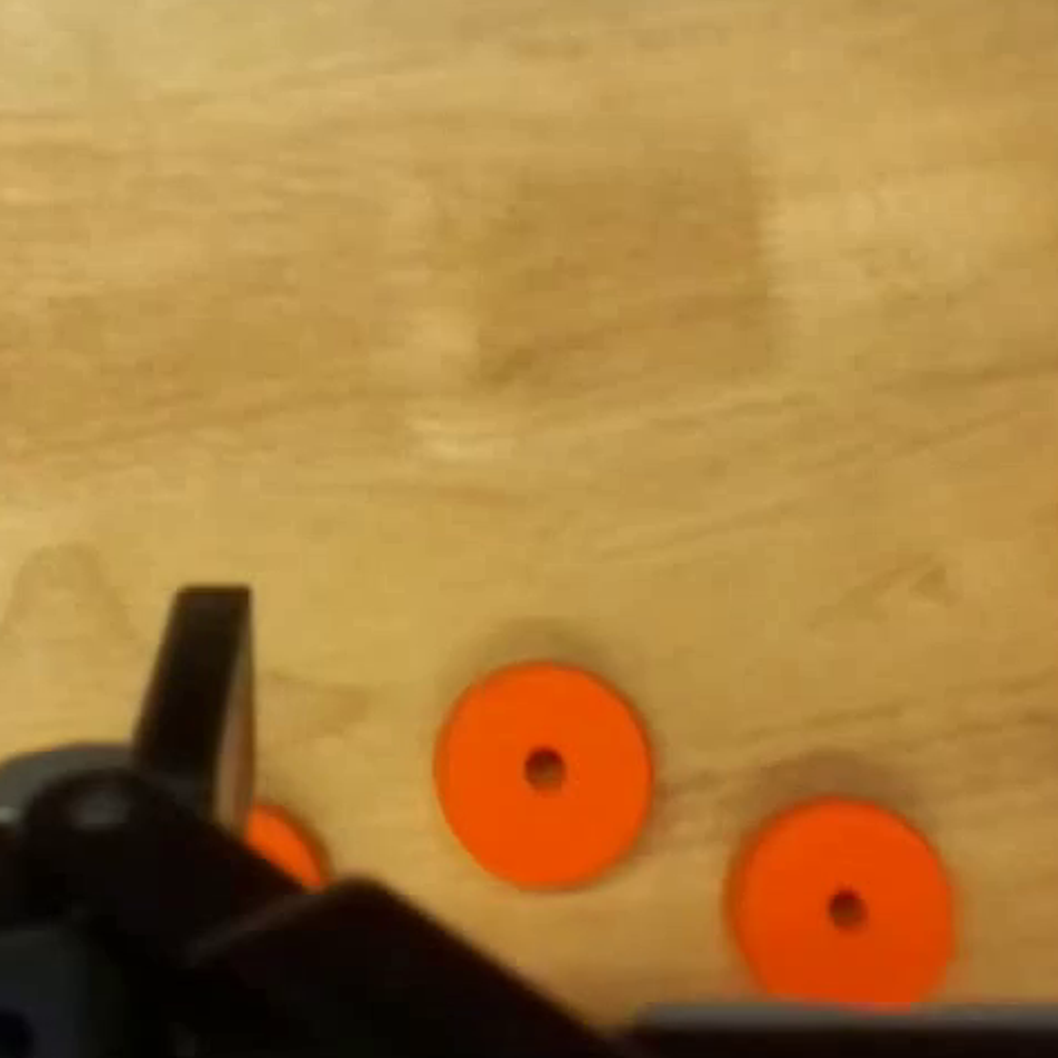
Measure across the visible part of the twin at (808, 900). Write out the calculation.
Physical size ~ 3.9 cm
Endpoints: (723, 900), (956, 900)
Size in the image = 956 - 723 = 233 px
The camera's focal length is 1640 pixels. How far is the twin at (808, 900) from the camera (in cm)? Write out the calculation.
Depth = focal length * physical size / size in the image = 1640 * 3.9 / 233 = 27.5 cm
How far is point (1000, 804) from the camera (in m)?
0.287
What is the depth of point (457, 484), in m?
0.294
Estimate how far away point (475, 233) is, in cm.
29.9
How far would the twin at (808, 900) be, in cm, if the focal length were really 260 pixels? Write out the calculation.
Depth = focal length * physical size / size in the image = 260 * 3.9 / 233 = 4.4 cm
